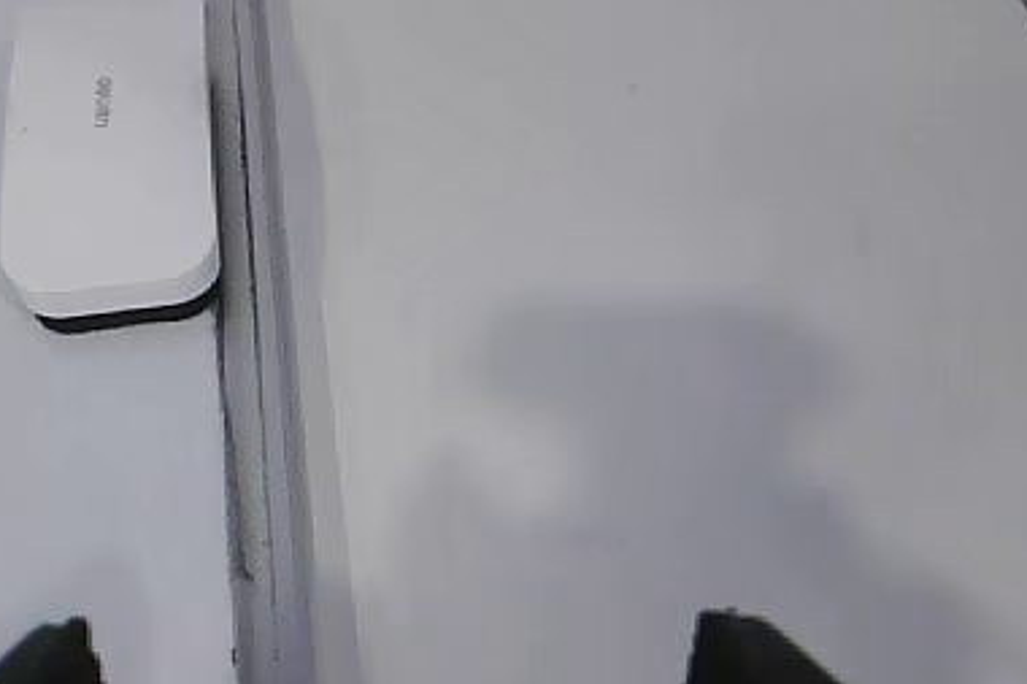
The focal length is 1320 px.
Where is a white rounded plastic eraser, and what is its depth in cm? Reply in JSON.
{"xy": [109, 147], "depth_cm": 39.2}
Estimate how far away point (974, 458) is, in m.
0.363
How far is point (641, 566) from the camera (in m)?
0.349
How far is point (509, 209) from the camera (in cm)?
42.6
